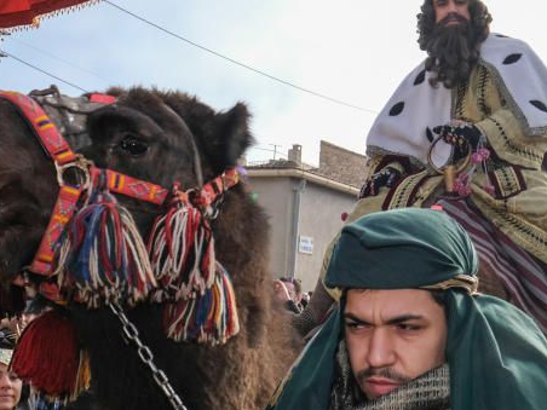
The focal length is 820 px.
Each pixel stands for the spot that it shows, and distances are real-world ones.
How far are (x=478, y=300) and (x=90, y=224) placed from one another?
3.64ft

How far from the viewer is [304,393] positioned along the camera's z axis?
7.17 ft

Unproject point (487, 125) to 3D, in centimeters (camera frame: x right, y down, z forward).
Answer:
(93, -35, 350)

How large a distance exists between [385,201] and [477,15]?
1.02m

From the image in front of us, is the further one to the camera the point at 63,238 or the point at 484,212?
the point at 484,212

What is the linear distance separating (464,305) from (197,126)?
3.80 ft

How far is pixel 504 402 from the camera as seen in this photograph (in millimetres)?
1808

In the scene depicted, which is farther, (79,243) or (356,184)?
(356,184)

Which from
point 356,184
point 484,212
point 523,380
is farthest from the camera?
point 356,184

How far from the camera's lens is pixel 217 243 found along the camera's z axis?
2.67 m

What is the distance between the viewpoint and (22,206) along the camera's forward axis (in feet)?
8.20

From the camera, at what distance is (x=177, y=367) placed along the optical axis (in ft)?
8.22

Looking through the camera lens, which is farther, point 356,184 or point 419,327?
point 356,184

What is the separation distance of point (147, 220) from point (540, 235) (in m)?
1.62

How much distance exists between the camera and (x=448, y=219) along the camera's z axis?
94.0 inches

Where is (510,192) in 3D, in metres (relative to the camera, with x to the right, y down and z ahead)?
(0.99, -0.05, 3.36)

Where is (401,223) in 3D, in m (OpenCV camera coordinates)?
(0.35, 0.05, 2.24)

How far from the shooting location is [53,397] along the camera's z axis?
8.85ft

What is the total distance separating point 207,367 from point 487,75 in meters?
2.01

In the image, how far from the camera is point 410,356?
2188 mm

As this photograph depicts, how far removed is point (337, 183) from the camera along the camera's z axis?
23666mm

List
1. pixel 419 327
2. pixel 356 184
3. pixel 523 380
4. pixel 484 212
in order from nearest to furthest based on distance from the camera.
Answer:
pixel 523 380, pixel 419 327, pixel 484 212, pixel 356 184

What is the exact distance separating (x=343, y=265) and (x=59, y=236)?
2.64ft
